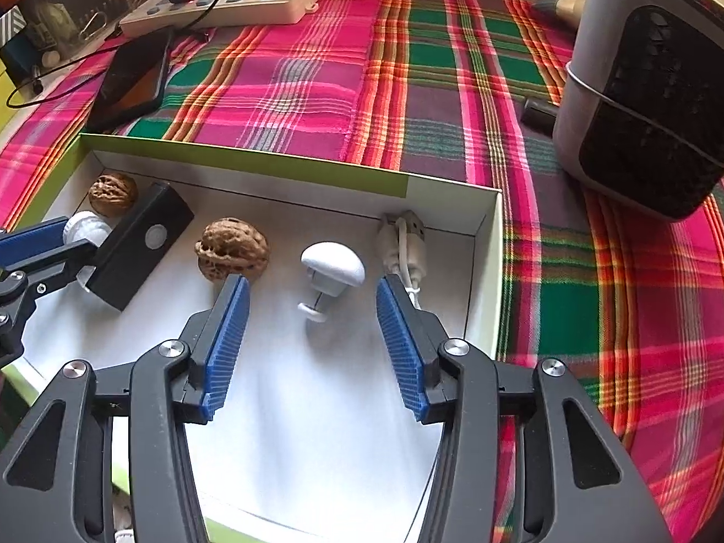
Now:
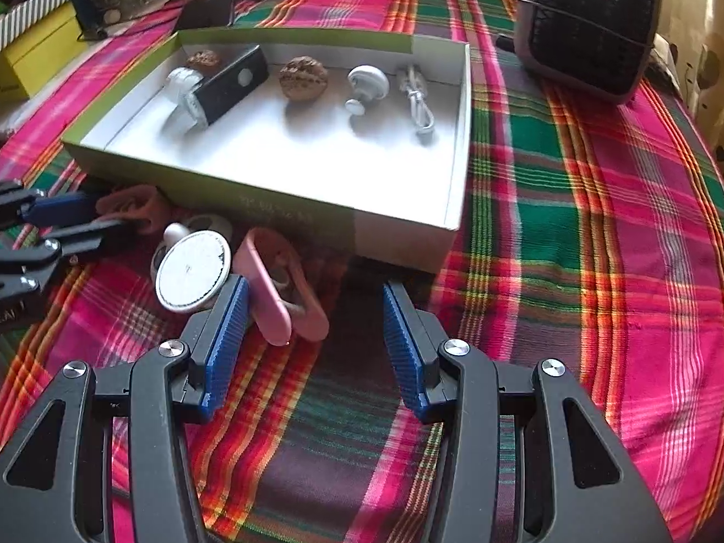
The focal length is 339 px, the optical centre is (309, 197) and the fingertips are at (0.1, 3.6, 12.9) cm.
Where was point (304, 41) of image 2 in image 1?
[240, 166]
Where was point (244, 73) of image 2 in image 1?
[154, 231]
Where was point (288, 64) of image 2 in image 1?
[204, 239]
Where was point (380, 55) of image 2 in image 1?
[356, 196]
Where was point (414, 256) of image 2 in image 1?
out of view
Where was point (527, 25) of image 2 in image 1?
[583, 123]
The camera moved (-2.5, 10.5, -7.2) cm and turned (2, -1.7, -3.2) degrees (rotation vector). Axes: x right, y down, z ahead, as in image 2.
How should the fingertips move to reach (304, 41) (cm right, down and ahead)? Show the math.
Match in image 1: (240, 166)
Lens distortion: too large to triangulate
Estimated depth: about 23.2 cm
Right of the camera: about -0.4 cm
Down from the camera: about -11.6 cm
Offset = (right, down, depth) - fingertips = (-0.4, -11.6, 23.2) - (0.1, 3.6, 12.9) = (-0.5, -15.2, 10.3) cm
Is that point where the fingertips would close? no
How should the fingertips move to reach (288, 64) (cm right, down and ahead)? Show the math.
Match in image 1: (204, 239)
Lens distortion: small
With the camera's turn undone = (204, 239) rotated by (-2, 1.7, 3.2) degrees = (212, 245)
Shift in y = 245 - 64 = 181 px
Pixels from centre = 245 - 197 = 48 px
Depth = (focal length * move down - pixels from centre * move ahead) / shift = (339 * 10.5 - 48 * (-7.2)) / 181 = (3559.5 - (-345.6)) / 181 = 3905.1 / 181 = 21.6 cm
Right of the camera: about -1.4 cm
Down from the camera: about -9.0 cm
Offset = (right, down, depth) - fingertips = (-1.4, -9.0, 21.6) - (0.1, 3.6, 12.9) = (-1.5, -12.6, 8.7) cm
Is that point where the fingertips would close? no
